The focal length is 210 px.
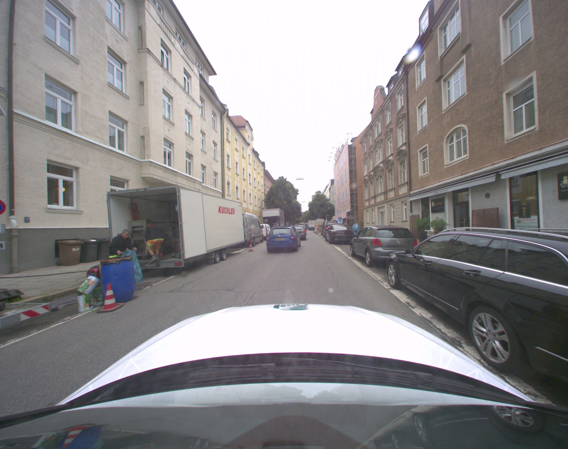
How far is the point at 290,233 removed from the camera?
11262 mm

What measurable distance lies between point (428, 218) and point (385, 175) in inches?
346

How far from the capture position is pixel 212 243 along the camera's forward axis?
8657mm

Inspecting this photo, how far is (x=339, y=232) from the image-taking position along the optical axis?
15893 mm

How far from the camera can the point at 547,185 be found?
25.4 ft

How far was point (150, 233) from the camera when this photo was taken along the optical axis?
667cm

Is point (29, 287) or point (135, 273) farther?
point (29, 287)

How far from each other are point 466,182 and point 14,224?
1979 cm

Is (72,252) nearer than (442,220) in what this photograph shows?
Yes

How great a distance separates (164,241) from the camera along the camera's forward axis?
266 inches

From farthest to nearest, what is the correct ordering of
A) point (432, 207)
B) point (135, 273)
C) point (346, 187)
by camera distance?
point (346, 187) > point (432, 207) > point (135, 273)

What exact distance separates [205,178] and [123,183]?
1033 cm

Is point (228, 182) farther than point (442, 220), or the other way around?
point (228, 182)

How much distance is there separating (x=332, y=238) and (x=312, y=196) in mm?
51129

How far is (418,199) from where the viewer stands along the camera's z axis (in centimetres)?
1675

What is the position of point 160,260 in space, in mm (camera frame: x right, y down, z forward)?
(-4042, 1170, 6734)

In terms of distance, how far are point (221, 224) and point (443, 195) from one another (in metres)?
13.7

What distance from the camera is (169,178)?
51.7 ft

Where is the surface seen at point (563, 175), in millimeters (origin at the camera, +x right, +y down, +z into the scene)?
(9202, -1590, 7103)

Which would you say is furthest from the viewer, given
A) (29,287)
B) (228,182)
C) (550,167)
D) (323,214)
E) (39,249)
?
(323,214)

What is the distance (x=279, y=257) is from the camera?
388 inches

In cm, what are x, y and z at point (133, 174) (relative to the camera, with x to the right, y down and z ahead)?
(-965, -298, 1325)

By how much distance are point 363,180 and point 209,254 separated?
27808 mm
